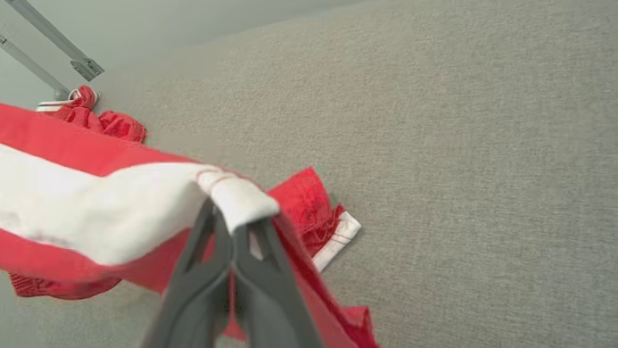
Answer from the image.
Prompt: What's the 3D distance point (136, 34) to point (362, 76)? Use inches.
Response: 29.0 inches

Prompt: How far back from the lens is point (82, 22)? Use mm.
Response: 949 millimetres

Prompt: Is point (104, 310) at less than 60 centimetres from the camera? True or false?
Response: True

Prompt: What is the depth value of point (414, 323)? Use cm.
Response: 27.6 centimetres

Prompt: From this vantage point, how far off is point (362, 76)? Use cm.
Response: 40.1 centimetres

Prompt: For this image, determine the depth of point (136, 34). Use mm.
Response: 947 millimetres

